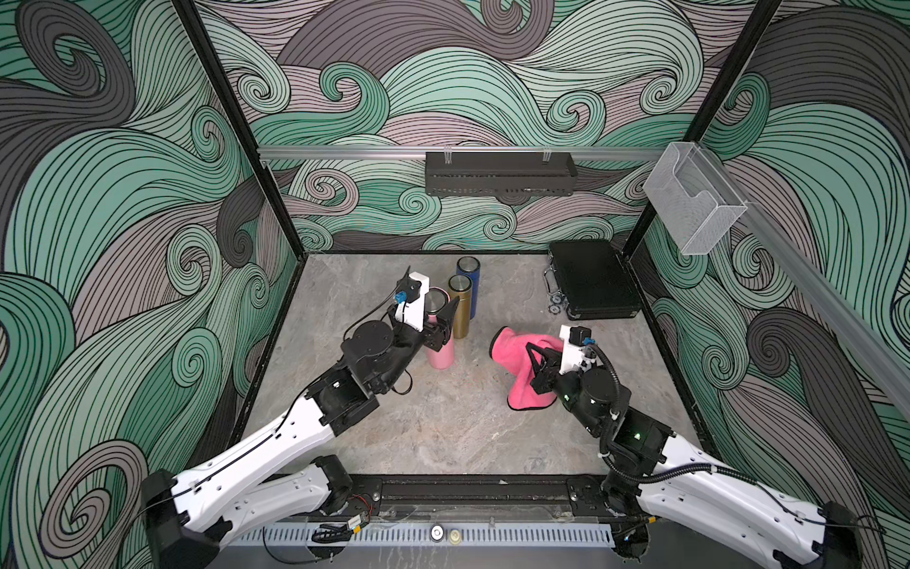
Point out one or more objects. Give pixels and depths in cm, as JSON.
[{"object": "blue thermos", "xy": [469, 266], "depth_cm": 90.2}, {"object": "metal rings on case", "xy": [559, 303], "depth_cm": 109.2}]
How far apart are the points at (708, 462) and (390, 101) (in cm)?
97.4
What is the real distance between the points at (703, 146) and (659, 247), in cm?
31.8
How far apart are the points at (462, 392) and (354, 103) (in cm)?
80.4
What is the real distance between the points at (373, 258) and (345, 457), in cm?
64.0
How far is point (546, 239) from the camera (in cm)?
124.4
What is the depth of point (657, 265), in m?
1.118
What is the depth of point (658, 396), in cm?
90.2
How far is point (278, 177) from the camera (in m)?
1.052
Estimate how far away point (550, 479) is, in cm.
77.7
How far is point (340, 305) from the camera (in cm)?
109.6
